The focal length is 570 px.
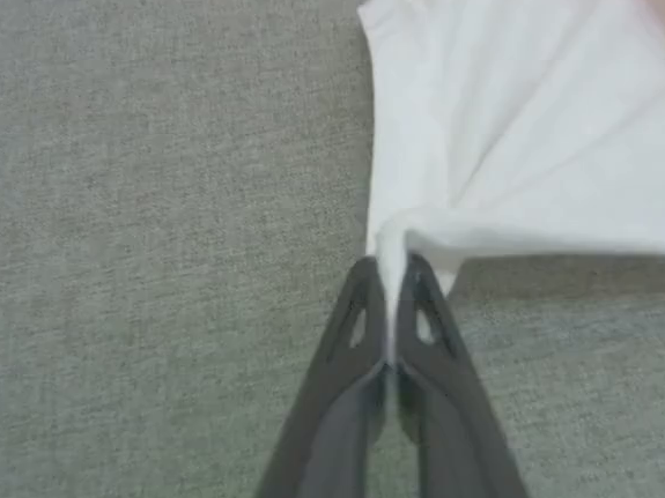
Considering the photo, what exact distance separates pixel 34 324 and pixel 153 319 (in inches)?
1.16

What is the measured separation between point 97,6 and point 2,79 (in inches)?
1.55

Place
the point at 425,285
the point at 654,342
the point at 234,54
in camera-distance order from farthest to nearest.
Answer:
the point at 234,54, the point at 654,342, the point at 425,285

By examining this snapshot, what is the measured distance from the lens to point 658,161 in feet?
0.414

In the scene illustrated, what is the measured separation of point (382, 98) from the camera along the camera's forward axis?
150 millimetres

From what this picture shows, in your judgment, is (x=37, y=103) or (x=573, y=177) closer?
(x=573, y=177)

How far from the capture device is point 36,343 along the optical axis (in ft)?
0.444

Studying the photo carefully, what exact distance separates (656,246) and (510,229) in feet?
0.116

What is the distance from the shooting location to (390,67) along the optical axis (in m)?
0.155

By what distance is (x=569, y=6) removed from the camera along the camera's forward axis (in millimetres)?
157

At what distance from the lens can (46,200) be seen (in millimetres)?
155

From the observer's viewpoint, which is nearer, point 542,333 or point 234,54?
point 542,333

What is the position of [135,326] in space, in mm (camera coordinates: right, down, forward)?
(-45, 18, 134)

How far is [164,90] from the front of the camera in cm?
16.8

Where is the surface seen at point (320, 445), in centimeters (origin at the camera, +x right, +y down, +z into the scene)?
(-0.1, 2.4, 6.9)

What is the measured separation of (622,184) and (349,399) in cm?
8.9

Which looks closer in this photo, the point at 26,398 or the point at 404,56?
the point at 26,398

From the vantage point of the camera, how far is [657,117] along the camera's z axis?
131 millimetres

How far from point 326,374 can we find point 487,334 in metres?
0.056

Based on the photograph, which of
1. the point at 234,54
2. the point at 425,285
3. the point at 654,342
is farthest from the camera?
the point at 234,54

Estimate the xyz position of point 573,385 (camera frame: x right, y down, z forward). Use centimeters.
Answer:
(5.1, 2.9, 11.6)

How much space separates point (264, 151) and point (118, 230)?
42 millimetres

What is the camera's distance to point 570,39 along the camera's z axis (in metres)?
0.149
